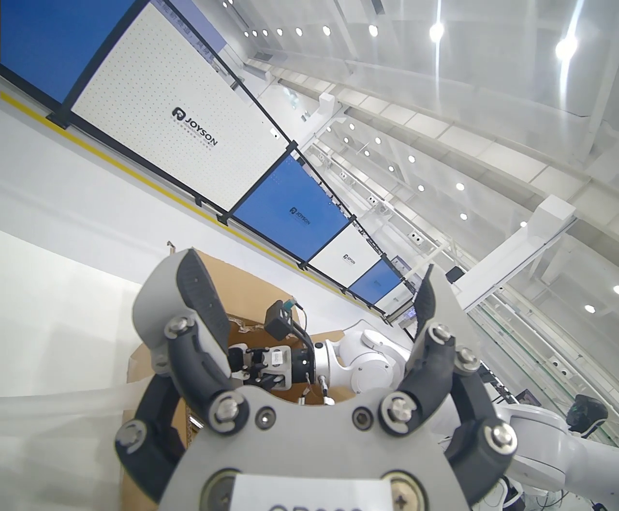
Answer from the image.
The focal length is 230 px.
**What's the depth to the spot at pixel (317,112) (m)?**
8.28 metres.

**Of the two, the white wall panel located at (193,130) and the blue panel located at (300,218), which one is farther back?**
The blue panel.

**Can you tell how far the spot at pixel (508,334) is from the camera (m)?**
7.49 metres.

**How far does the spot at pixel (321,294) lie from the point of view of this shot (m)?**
3.70 metres.

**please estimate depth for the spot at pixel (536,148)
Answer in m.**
6.00 metres.

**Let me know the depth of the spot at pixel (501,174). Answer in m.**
6.49 metres.

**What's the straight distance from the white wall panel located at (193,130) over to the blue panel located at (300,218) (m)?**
1.53 metres.

